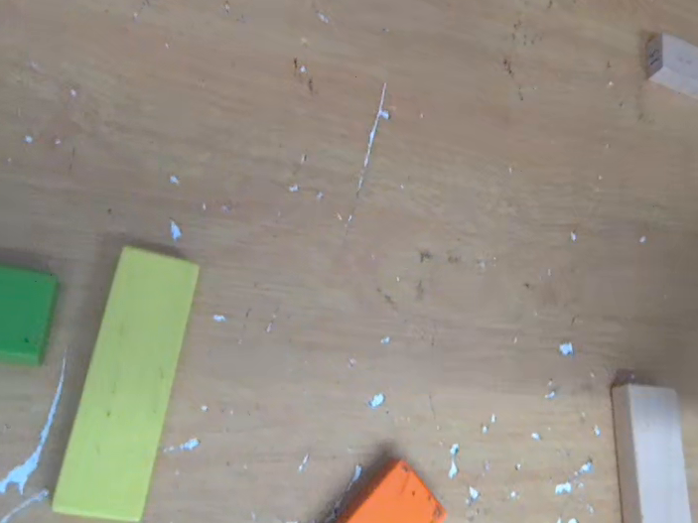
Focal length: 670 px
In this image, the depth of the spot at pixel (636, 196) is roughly 36.6 cm.
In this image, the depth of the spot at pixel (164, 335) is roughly 25.5 cm.
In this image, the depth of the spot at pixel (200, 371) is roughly 26.9 cm.
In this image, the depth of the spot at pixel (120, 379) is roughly 24.6 cm.
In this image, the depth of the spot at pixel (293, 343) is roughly 28.3 cm.
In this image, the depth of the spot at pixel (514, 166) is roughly 34.4 cm.
